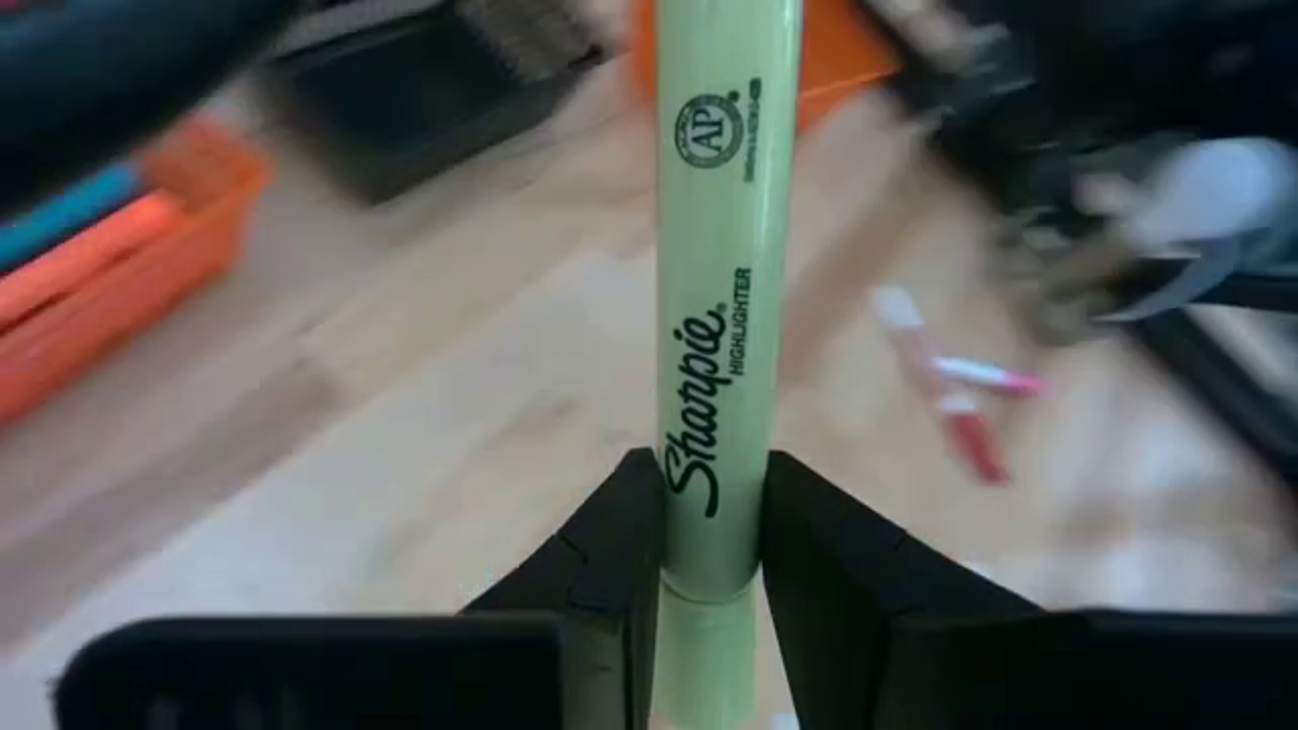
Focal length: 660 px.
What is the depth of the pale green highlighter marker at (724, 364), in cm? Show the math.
True span: about 1.6 cm
Opposite edges: (659, 364), (776, 365)
Span in pixels = sqrt((776 - 659)^2 + (365 - 364)^2) = 117 px
Depth = focal length * true span / span in pixels = 660 * 1.6 / 117 = 9.0 cm
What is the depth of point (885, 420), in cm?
37.4
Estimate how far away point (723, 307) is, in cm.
8.4
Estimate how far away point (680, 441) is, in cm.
9.1
